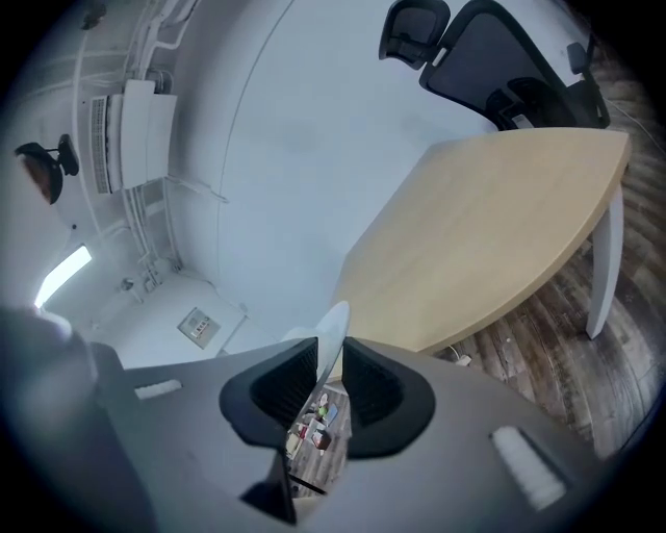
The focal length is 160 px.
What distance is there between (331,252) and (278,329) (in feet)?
6.64

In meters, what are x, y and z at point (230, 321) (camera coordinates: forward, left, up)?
(2.614, 1.969, -1.100)

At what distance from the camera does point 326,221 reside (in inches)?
44.80

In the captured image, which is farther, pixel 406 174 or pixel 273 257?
pixel 273 257

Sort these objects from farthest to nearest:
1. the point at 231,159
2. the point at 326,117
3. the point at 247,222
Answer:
the point at 247,222 > the point at 231,159 > the point at 326,117

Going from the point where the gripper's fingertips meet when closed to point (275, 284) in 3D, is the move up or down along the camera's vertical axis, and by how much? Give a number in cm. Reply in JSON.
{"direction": "down", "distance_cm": 19.7}

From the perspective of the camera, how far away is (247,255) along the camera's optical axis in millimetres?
1686

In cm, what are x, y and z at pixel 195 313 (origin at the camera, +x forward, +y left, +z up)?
(230.1, 256.6, -93.0)

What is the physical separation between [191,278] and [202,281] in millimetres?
231

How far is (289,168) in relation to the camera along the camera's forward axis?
3.180ft

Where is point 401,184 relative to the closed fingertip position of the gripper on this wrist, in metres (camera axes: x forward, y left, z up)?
(0.731, -0.412, 0.525)

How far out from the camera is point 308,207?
111.5 cm

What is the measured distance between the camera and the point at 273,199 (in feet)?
3.81

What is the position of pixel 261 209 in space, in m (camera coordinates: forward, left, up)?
(1.257, 0.619, 0.470)

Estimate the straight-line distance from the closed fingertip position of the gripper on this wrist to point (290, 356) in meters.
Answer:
0.03

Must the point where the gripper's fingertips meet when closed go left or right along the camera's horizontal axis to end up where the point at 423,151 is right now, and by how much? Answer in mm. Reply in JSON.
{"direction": "right", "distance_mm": 500}

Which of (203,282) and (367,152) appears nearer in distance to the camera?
(367,152)

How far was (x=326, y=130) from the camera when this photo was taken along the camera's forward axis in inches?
30.04

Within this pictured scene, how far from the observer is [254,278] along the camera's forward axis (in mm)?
1900

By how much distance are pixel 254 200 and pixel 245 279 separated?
121.3 centimetres

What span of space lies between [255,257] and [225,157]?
1047mm

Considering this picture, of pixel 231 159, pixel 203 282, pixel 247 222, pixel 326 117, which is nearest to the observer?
pixel 326 117

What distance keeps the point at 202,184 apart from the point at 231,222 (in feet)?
1.82

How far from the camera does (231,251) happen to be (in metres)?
1.75

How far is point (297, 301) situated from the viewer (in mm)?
1872

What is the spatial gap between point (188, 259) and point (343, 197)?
3.15 metres

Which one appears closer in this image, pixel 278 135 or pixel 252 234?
pixel 278 135
